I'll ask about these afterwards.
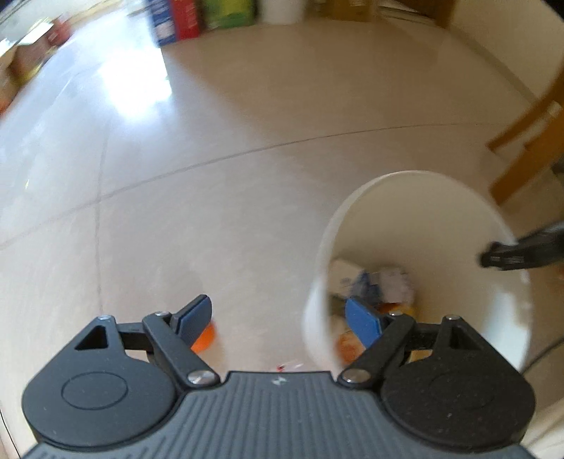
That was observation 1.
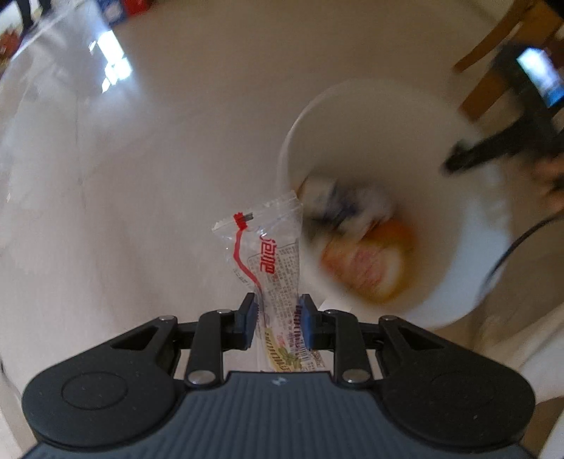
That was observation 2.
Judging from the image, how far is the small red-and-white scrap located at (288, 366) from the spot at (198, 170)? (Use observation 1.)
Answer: About 40.9 centimeters
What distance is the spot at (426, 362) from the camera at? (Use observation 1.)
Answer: About 6.1 centimeters
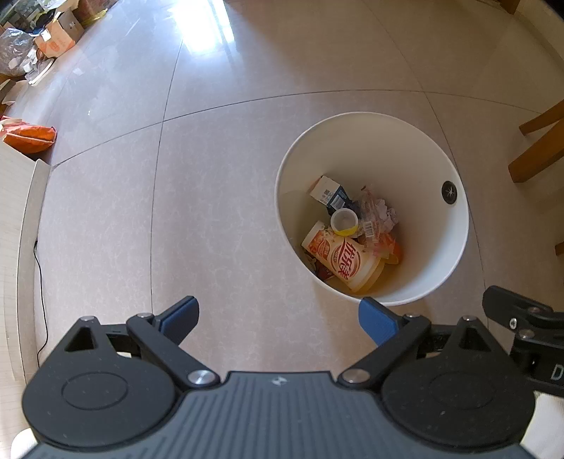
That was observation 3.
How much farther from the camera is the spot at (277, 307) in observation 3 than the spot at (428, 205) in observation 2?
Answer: 16.0 centimeters
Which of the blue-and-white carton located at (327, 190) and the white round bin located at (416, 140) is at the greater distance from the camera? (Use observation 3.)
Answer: The blue-and-white carton
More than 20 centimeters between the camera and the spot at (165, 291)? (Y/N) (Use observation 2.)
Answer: Y
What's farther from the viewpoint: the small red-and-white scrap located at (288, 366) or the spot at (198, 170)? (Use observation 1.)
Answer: The spot at (198, 170)
